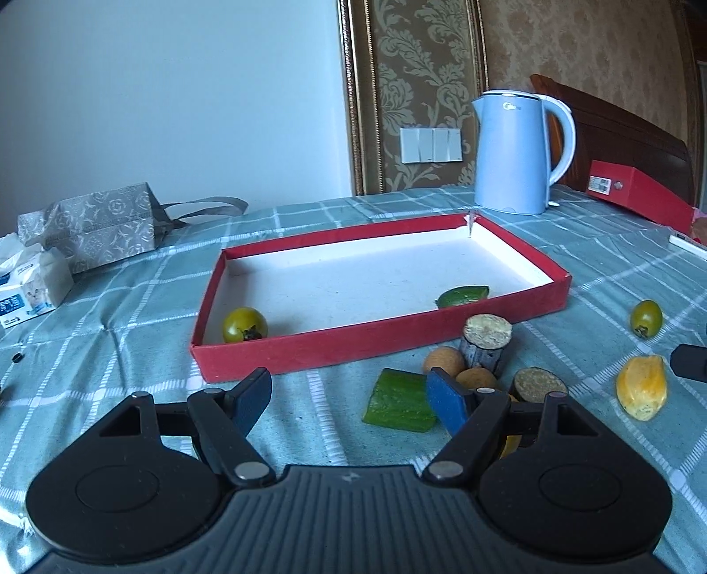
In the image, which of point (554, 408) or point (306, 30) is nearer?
point (554, 408)

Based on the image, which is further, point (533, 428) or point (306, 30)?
point (306, 30)

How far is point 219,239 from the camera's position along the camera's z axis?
479 mm

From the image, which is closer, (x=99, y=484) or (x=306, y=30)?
(x=99, y=484)

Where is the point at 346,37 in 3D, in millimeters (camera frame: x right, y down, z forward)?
(-8, -571, 573)

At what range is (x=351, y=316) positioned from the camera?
0.28 m

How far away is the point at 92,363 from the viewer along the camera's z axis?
0.23 metres

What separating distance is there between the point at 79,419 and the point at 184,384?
3.82 inches

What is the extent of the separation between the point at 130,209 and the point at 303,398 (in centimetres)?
45.6

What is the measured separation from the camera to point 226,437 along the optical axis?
0.230 feet

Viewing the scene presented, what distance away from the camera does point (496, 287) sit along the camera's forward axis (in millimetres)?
305

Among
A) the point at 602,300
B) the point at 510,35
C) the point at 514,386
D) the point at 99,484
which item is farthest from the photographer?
the point at 510,35

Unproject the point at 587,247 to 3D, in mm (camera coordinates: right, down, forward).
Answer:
(345, -68, 389)

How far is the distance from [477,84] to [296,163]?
52.8 centimetres

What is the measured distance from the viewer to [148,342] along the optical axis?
0.26 metres

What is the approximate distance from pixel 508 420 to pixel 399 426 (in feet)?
0.29

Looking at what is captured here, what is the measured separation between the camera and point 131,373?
0.23 metres

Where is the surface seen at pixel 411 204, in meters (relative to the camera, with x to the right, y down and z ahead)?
(0.115, -0.167, 0.596)

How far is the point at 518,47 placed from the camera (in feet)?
2.38

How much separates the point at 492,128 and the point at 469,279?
14.57 inches

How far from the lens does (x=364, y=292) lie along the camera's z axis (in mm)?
311

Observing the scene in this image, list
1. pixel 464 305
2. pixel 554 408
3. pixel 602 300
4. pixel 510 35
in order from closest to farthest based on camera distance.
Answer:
pixel 554 408
pixel 464 305
pixel 602 300
pixel 510 35

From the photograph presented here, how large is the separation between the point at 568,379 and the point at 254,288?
0.965 feet
